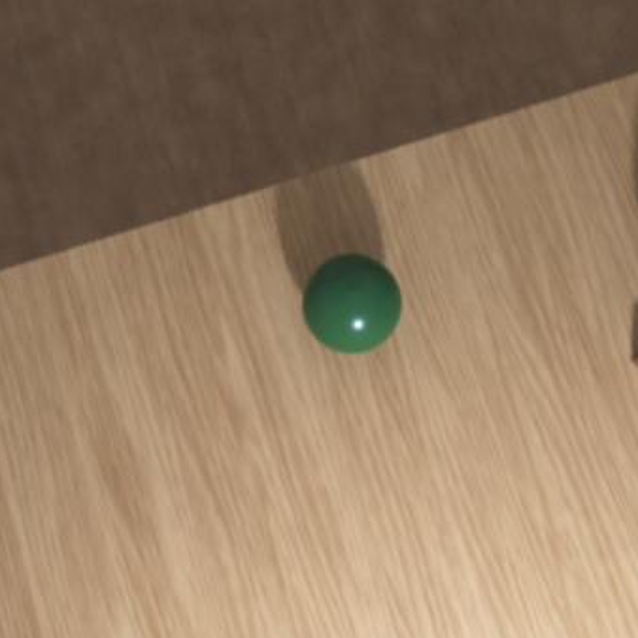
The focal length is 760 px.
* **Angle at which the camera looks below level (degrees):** 77
